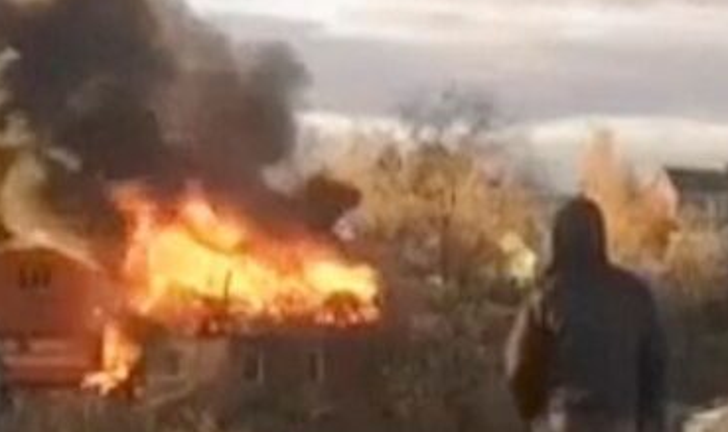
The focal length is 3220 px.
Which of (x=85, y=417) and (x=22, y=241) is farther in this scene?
(x=22, y=241)

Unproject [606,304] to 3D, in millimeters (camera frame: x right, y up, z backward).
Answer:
(863, -316, -11475)

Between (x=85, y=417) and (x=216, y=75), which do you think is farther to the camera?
(x=216, y=75)

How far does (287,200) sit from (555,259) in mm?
22907

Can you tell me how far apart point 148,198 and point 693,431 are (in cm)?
1050

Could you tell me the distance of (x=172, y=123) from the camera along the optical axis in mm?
35674

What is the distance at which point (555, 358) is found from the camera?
11474 millimetres

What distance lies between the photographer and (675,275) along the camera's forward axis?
38635 millimetres

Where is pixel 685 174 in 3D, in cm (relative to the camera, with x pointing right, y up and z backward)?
(459, 59, -4613)

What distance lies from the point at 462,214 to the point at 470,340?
5807mm

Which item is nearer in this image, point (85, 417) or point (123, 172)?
point (85, 417)

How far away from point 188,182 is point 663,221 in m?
8.24

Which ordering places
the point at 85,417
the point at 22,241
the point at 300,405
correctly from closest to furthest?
1. the point at 85,417
2. the point at 300,405
3. the point at 22,241

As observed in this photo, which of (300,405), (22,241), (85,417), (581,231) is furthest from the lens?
(22,241)

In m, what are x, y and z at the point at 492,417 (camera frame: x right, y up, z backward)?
(1.08, -1.69, -27.01)

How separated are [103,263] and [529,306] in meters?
21.2

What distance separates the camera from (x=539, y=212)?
32.2 m

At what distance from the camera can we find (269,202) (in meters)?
34.4

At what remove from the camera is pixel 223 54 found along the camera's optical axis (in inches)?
1459

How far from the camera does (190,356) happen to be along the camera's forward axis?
28185mm

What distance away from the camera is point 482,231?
35112 millimetres

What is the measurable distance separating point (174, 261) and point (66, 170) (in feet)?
8.29

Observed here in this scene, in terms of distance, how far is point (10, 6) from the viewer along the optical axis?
3600 centimetres
